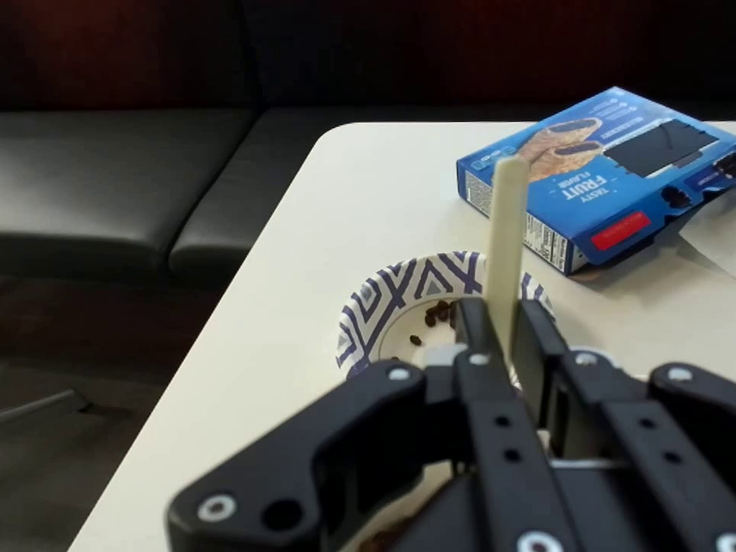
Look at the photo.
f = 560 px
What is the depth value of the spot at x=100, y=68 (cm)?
123.7 cm.
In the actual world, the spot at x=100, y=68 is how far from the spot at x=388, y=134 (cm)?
90.0 cm.
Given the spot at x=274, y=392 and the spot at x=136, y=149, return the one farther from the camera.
The spot at x=136, y=149.
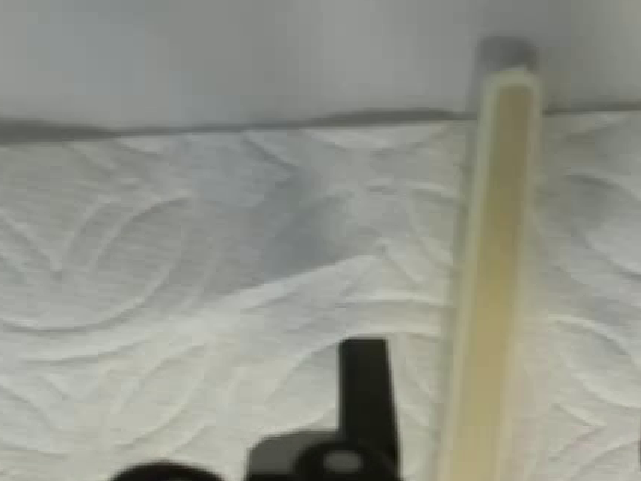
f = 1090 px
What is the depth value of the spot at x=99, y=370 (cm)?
18.0 cm.
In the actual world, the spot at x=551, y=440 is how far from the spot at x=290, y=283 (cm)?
5.8 cm.
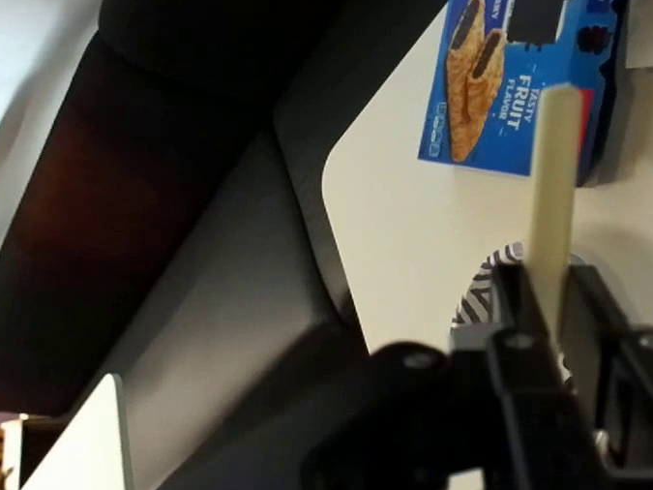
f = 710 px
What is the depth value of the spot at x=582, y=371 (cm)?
14.3 cm.
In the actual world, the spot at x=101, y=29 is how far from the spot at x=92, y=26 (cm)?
14.2 cm.
